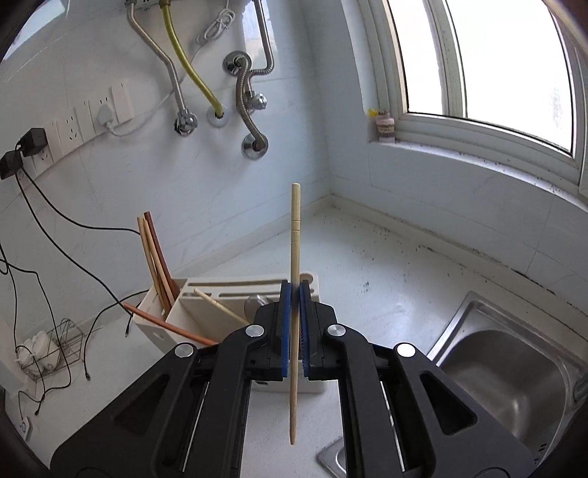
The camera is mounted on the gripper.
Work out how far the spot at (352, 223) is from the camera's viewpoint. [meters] About 0.60 meters.
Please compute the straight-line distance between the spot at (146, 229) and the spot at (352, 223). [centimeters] About 50 centimeters.
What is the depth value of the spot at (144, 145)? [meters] About 0.36 meters.
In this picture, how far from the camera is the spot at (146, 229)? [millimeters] About 240 millimeters.
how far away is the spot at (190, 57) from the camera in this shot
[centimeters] About 33 centimeters.
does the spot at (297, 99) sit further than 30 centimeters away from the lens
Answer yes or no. Yes.
